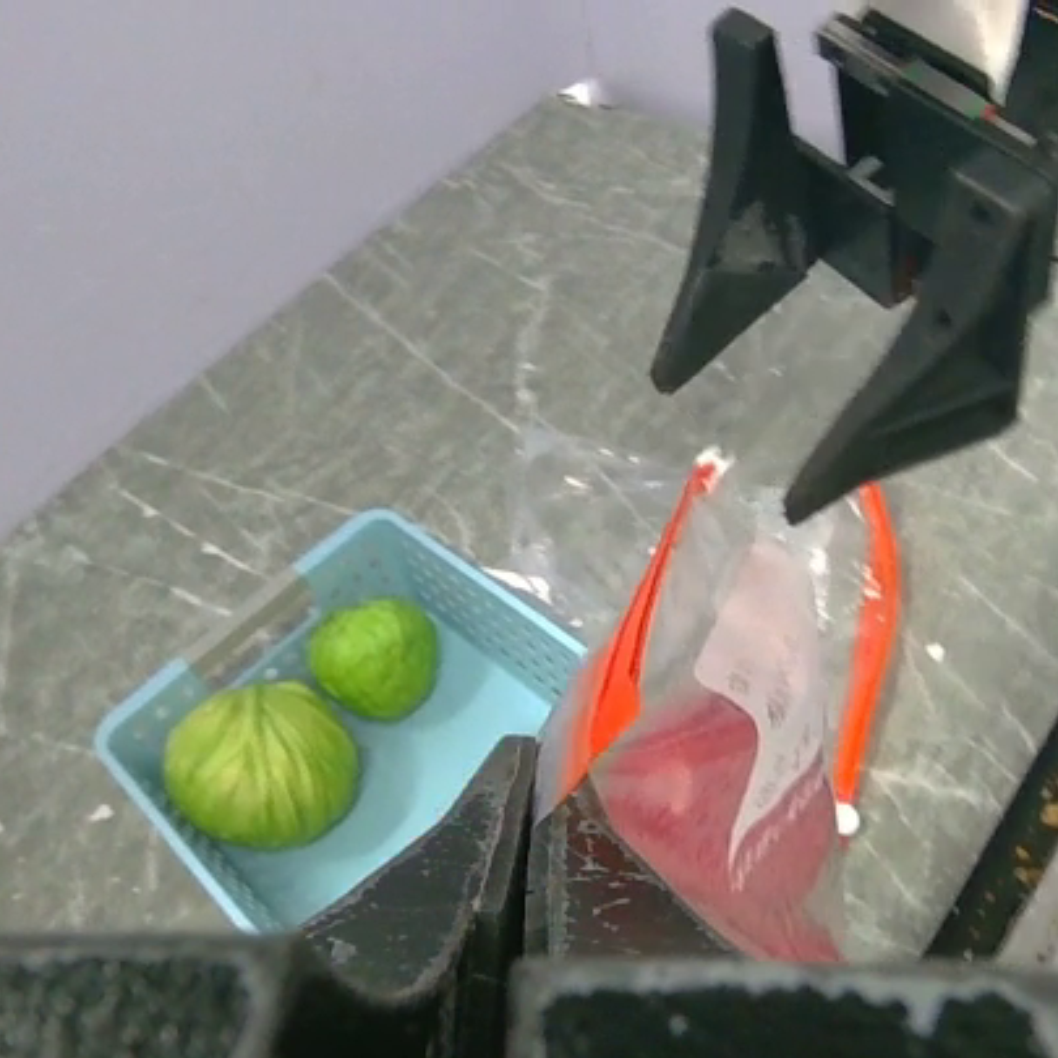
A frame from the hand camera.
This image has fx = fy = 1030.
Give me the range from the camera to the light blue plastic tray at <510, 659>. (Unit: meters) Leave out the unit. 0.601
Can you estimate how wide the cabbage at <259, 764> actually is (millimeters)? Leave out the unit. 95
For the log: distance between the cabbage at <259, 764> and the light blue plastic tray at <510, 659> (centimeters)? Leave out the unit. 15.7
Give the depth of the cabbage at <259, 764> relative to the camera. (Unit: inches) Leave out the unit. 20.2
